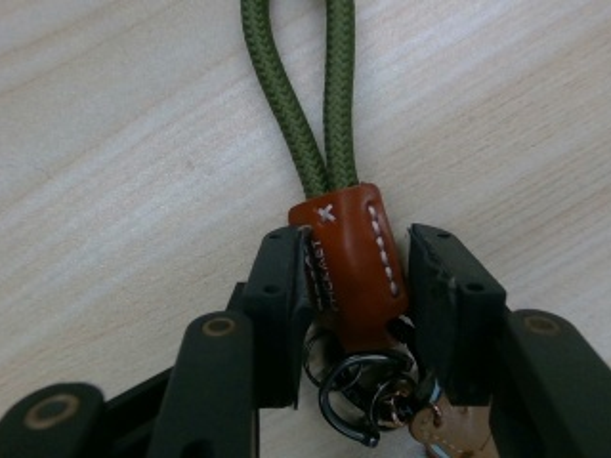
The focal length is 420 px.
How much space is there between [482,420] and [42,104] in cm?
13.5

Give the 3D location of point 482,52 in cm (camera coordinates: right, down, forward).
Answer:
(4.8, -4.8, 10.9)

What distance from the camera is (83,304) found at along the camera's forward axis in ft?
0.375

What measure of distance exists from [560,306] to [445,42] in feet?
0.257

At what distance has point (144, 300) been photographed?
114 mm

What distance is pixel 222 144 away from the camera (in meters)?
0.112

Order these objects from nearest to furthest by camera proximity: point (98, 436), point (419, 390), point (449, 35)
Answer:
1. point (98, 436)
2. point (419, 390)
3. point (449, 35)

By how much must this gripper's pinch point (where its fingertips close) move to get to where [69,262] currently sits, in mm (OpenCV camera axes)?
(-78, 1, 1)

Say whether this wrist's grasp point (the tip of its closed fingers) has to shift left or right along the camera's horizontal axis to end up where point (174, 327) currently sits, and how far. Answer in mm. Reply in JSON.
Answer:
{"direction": "left", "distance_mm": 50}

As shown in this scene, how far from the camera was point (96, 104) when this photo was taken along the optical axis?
0.113 metres

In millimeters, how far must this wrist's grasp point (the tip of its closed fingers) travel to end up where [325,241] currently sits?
28

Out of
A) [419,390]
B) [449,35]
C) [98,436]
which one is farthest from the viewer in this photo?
[449,35]

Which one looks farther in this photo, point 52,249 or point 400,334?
point 52,249

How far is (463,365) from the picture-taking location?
70mm

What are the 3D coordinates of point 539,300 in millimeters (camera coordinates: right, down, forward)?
(64, 20, 110)

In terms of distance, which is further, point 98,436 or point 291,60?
point 291,60

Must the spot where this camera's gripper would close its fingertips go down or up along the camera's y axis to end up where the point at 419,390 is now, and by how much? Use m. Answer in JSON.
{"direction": "down", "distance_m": 0.026}

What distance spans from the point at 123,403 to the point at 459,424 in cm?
6.9

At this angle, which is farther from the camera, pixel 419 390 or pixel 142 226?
pixel 142 226

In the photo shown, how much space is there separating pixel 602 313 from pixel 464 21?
0.088 meters

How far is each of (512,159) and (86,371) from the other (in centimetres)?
12.9

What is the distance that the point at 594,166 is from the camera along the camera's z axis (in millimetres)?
109

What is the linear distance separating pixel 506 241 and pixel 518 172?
1.9cm

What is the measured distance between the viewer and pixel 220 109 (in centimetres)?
11.2

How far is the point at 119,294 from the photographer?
4.48 inches

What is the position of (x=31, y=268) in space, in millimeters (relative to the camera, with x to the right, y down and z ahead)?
(-74, 11, 114)

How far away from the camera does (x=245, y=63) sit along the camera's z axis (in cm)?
11.1
